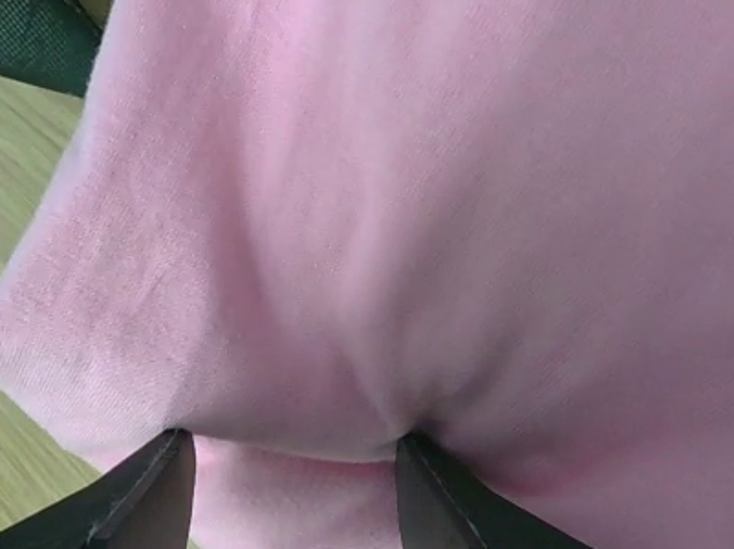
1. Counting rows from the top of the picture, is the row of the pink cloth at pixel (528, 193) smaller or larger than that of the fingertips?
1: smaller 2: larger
1
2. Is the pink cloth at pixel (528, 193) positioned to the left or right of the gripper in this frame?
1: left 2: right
2
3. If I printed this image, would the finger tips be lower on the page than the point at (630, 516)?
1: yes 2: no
2
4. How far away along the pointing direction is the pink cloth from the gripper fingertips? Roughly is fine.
10 mm
